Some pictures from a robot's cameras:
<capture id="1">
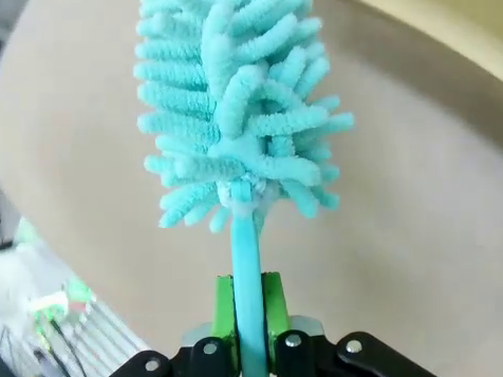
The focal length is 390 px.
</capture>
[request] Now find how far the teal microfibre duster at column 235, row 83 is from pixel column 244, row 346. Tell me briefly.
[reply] ~80mm
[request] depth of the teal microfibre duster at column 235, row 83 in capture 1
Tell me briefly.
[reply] Around 108mm.
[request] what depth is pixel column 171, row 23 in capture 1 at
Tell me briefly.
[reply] Approximately 120mm.
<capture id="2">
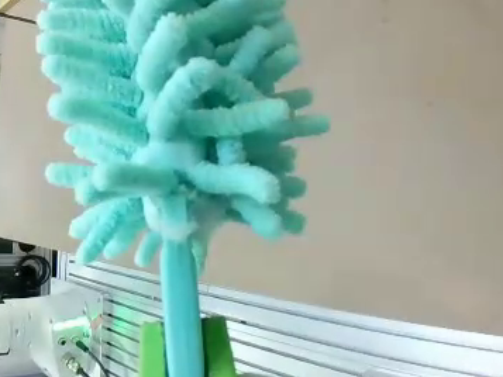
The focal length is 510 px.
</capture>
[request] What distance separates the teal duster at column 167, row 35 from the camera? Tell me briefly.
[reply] The camera is 104mm from the teal duster at column 167, row 35.
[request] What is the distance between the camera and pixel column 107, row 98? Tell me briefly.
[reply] Looks like 113mm.
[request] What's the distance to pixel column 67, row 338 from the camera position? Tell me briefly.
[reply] It's 883mm away.
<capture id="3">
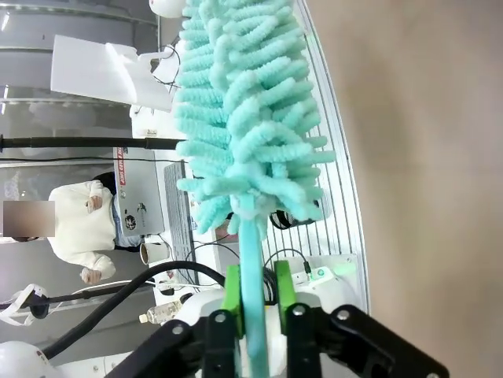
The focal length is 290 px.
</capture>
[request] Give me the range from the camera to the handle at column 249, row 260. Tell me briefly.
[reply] It's about 127mm away.
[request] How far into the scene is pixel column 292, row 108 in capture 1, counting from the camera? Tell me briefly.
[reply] Roughly 118mm.
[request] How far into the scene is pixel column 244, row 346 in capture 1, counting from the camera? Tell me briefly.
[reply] About 115mm.
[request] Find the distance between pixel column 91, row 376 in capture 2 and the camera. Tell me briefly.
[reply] About 902mm from the camera.
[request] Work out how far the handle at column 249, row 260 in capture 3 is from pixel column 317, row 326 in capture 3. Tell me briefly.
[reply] That's roughly 44mm.
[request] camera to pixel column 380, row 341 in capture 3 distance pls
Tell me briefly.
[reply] Roughly 81mm from the viewpoint.
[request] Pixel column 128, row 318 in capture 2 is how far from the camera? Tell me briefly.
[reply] Roughly 845mm from the viewpoint.
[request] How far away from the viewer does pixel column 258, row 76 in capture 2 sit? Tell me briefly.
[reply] About 121mm from the camera.
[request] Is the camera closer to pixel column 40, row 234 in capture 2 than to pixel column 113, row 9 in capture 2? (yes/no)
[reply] No.
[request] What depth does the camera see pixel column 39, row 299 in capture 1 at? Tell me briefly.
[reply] Close to 523mm.
